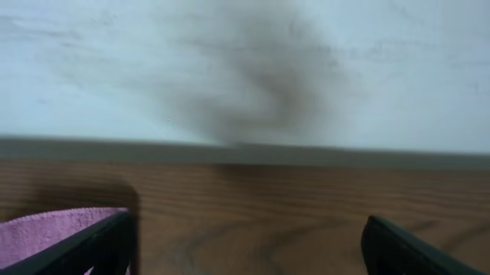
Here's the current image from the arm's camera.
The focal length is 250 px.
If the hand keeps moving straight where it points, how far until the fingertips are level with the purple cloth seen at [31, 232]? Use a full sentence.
The forward distance from the fingertips along the tool axis to the purple cloth seen at [31, 232] is 8.3 cm.
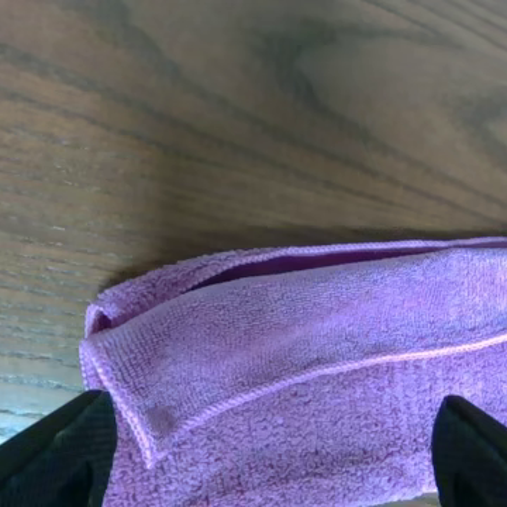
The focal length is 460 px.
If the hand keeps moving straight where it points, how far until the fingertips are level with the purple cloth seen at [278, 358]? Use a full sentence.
The forward distance from the fingertips along the tool axis to the purple cloth seen at [278, 358] is 8.7 cm.
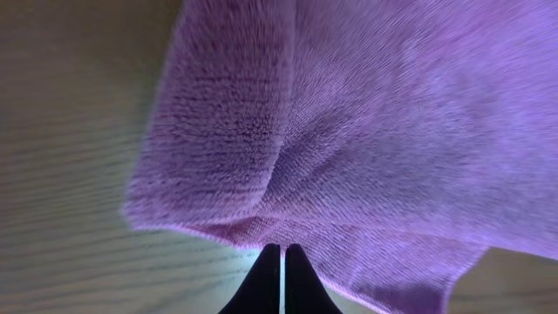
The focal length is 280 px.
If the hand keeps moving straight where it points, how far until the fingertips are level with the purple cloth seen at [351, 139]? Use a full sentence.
The forward distance from the fingertips along the tool axis to the purple cloth seen at [351, 139] is 5.3 cm.
